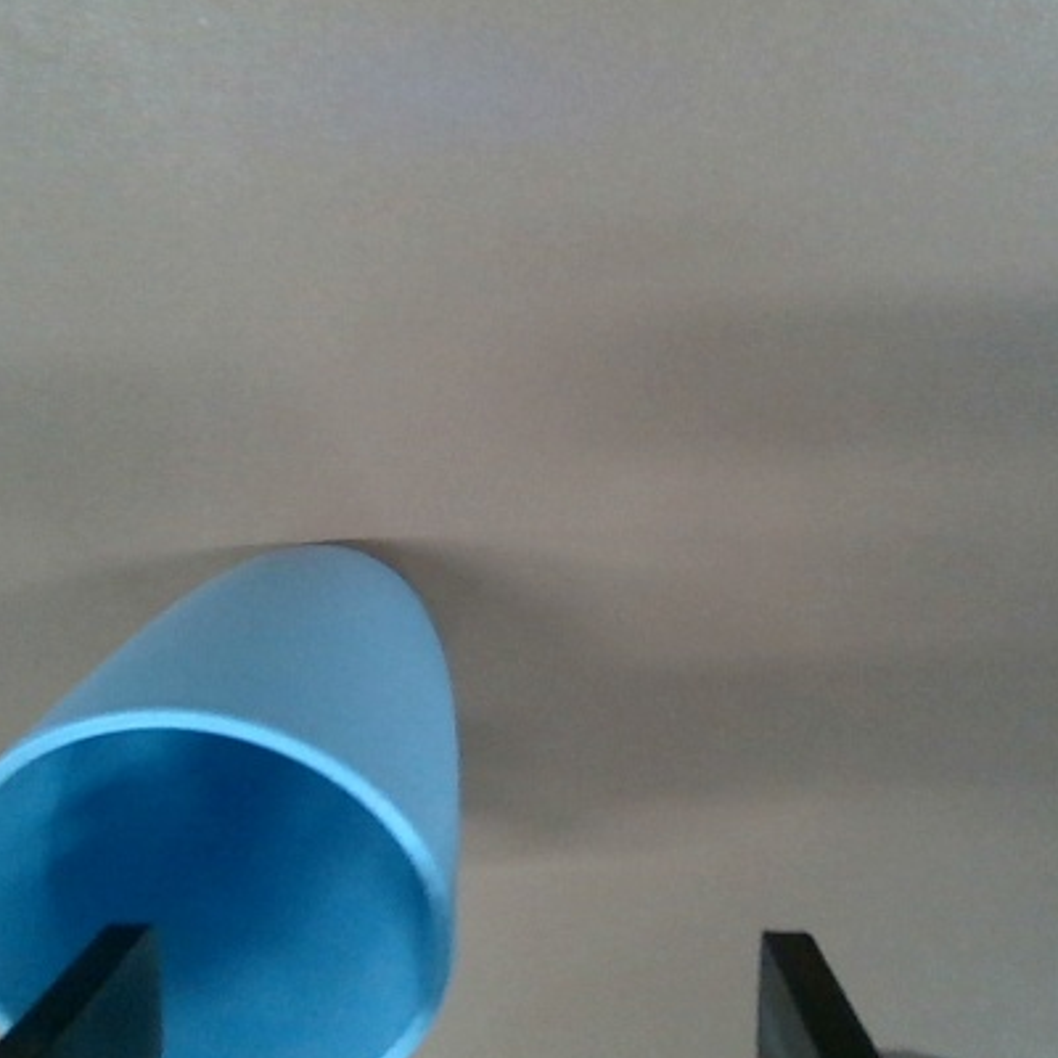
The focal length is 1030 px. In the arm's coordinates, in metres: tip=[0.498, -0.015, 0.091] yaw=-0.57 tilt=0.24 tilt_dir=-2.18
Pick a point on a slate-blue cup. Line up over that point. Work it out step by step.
Slate-blue cup: pixel (244, 789)
Spot straight below the gripper: (491, 686)
Error right in the picture ~ -0.057 m
Error up in the picture ~ -0.013 m
Picture right, in the arm's axes = (cos(yaw), sin(yaw)) = (cos(-0.57), sin(-0.57)) = (0.842, -0.540)
Picture up, in the arm's axes = (-sin(yaw), cos(yaw)) = (0.540, 0.842)
Move = error right * picture right + error up * picture up = -0.057 * (0.842, -0.540) + (-0.013) * (0.540, 0.842) = (-0.055, 0.020) m
New position = tip + move = (0.498, -0.015) + (-0.055, 0.020) = (0.443, 0.005) m
Length of the move = sqrt((-0.055)**2 + 0.020**2) = 0.059 m
Lined up before moving (within 0.02 m)? 0.059 >= 0.02, so no
